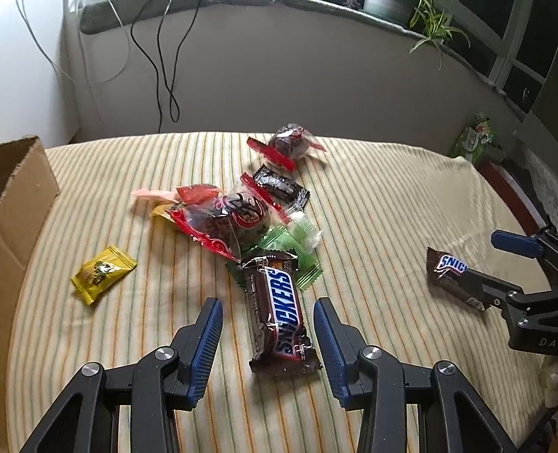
> depth of the point at [336, 116]
I need it in mm.
About 616mm
> depth of the point at [341, 51]
I need it in mm.
About 482mm
> depth of the point at [178, 269]
I need it in mm.
About 163mm
> depth of the point at [154, 269]
I need it in mm.
About 159mm
